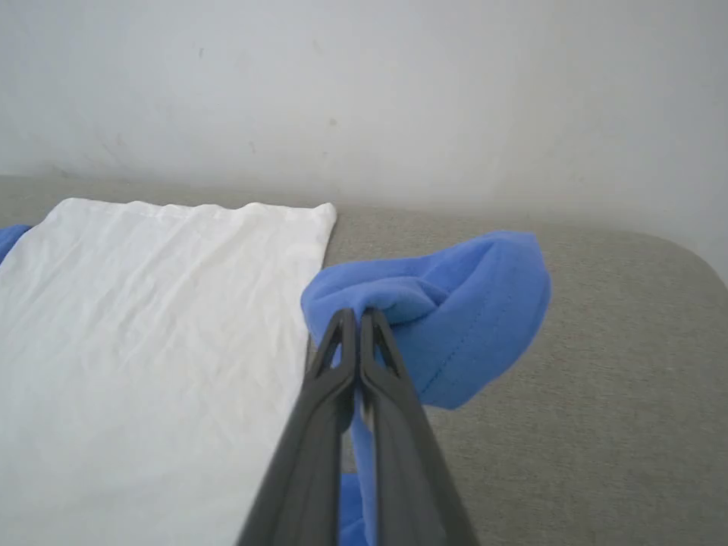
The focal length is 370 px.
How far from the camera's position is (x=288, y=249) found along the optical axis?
1.256 ft

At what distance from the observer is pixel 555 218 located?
0.519 m

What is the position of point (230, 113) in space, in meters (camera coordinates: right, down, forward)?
(-0.178, -0.212, 0.492)

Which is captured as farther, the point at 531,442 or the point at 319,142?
the point at 319,142

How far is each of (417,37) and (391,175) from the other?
6.86 inches

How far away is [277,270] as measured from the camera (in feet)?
1.191

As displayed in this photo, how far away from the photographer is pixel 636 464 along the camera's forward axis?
25.6 cm

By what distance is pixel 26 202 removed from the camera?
0.474m

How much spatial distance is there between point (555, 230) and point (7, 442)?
536 millimetres

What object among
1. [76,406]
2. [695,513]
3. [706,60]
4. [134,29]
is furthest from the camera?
[134,29]

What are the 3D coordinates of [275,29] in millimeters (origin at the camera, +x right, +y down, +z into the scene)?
(-97, -267, 402)

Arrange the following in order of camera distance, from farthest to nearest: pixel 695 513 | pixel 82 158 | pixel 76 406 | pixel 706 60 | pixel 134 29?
pixel 82 158
pixel 134 29
pixel 706 60
pixel 76 406
pixel 695 513

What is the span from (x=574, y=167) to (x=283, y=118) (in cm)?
37.0

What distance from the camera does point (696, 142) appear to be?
1.331ft

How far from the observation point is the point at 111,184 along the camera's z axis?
0.502m

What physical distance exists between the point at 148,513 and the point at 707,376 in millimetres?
435

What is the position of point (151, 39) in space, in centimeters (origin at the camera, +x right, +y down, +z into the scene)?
(-25.6, -28.0, 43.4)

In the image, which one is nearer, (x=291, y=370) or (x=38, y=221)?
(x=291, y=370)

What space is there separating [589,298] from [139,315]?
412 mm

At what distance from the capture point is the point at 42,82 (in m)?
0.507

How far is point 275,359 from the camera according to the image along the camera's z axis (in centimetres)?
30.1

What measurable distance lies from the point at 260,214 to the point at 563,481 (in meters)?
0.367

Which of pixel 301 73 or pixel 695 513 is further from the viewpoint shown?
pixel 301 73
